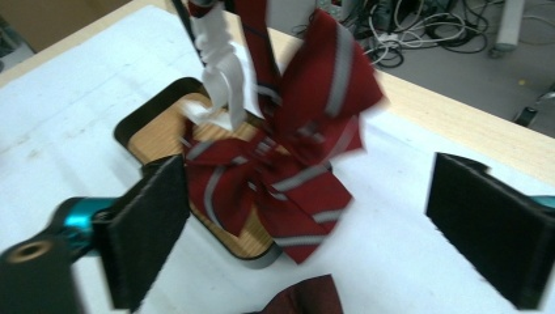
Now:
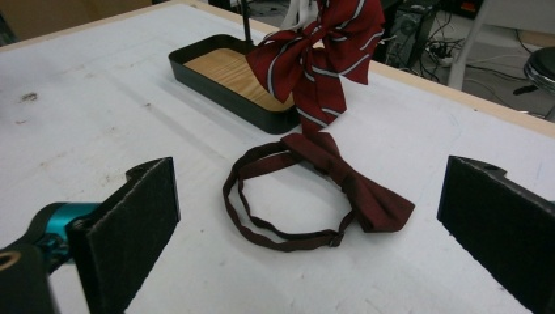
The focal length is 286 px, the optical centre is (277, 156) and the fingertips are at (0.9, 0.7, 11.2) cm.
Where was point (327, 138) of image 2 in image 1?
[324, 290]
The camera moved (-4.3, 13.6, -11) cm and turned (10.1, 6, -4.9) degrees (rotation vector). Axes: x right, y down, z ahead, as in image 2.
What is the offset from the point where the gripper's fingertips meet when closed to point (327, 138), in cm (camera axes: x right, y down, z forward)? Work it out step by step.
Same point in image 1: (324, 290)
Lens distortion: small
With the camera's turn undone = (324, 290) rotated by (-10.1, -6, 4.9) degrees = (282, 359)
Disparity in y = 359 - 138 = 221 px
Pixels from centre = 359 - 156 = 203 px
Depth = (focal length × move down - pixels from centre × move ahead) / disparity = (286 × 13.6 - 203 × (-11)) / 221 = (3889.6 - (-2233)) / 221 = 6122.6 / 221 = 27.7 cm
Right of the camera = (x - centre x) × depth / focal length = (327 - 277) × 27.7 / 286 = 4.8 cm
Down from the camera = (y - centre y) × depth / focal length = (138 - 156) × 27.7 / 286 = -1.7 cm
Offset = (right, down, depth) - fingertips = (4.8, -1.7, 27.7) - (0.9, 0.7, 11.2) = (3.9, -2.4, 16.5) cm
Between the fingers? no
